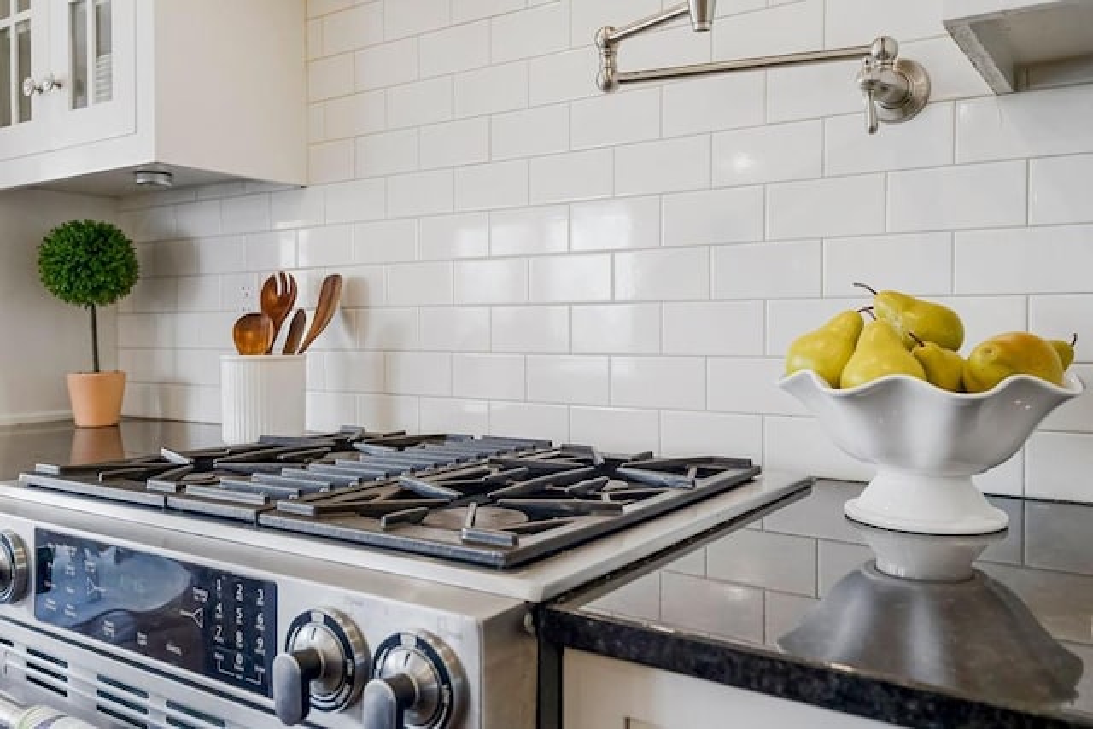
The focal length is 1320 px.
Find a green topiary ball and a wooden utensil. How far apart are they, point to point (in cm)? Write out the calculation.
Green topiary ball: at (87, 263), depth ≈ 226.3 cm
Wooden utensil: at (277, 301), depth ≈ 214.8 cm
Offset in the image plane ≈ 35.5 cm
Depth offset = 226.3 − 214.8 = 11.5 cm
Distance = √(offset in the image plane² + depth offset²) = √(35.5² + 11.5²) = 37.3 cm
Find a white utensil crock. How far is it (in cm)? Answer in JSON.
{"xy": [262, 396], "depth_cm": 200.9}
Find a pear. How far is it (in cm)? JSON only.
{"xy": [917, 318], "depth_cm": 144.3}
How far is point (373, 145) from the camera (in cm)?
210.9
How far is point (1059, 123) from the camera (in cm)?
154.8
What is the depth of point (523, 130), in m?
1.926
